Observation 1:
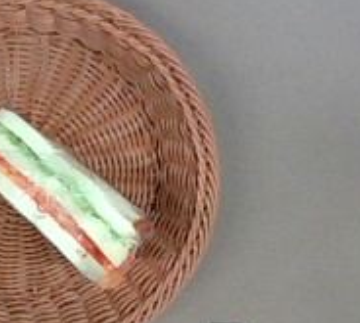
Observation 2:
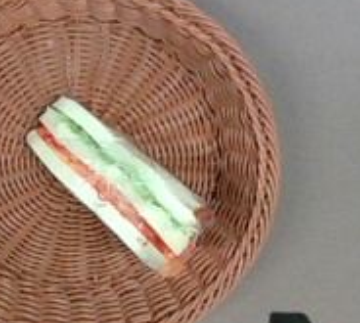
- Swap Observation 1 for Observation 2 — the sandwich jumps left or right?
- Right
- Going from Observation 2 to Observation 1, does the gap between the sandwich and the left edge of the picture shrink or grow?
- Shrink
